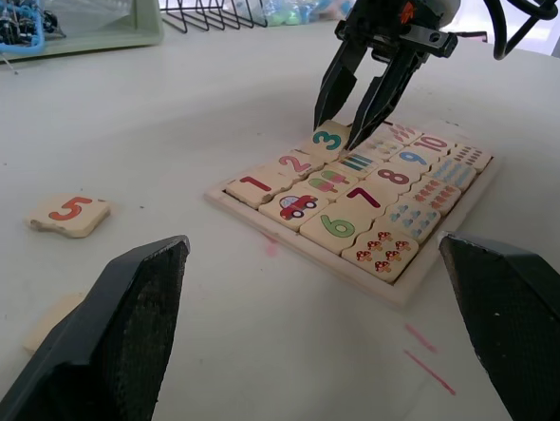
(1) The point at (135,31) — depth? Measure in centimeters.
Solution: 51.0 cm
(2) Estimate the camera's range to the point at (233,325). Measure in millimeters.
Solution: 151 mm
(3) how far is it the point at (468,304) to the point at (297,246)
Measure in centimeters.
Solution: 10.6 cm
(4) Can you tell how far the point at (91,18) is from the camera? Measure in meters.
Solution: 0.498 m
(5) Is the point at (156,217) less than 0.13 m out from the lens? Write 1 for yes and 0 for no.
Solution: 0
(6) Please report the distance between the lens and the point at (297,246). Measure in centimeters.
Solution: 19.0 cm
